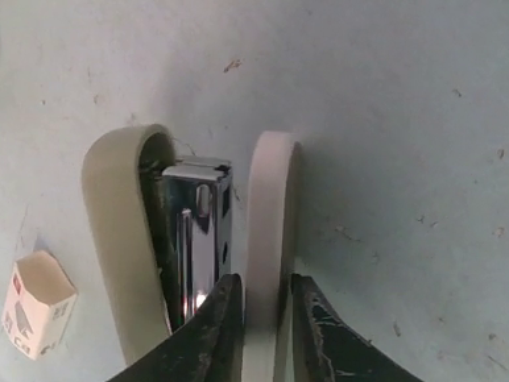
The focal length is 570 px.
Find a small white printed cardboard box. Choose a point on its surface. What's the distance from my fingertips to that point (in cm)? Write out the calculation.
Where the fingertips would meet: at (267, 288), depth ≈ 14.9 cm
Small white printed cardboard box: at (38, 291), depth ≈ 26.1 cm
Ahead = object depth - fingertip depth = 26.1 - 14.9 = 11.2 cm
Right of the fingertips ≈ -10.7 cm
Down from the fingertips ≈ 1.5 cm
Distance = √(ahead² + right² + down²) = √(11.2² + (-10.7)² + 1.5²) = 15.6 cm
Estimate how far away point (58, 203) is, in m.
0.257
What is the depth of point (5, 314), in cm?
28.9
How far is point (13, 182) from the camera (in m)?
0.285
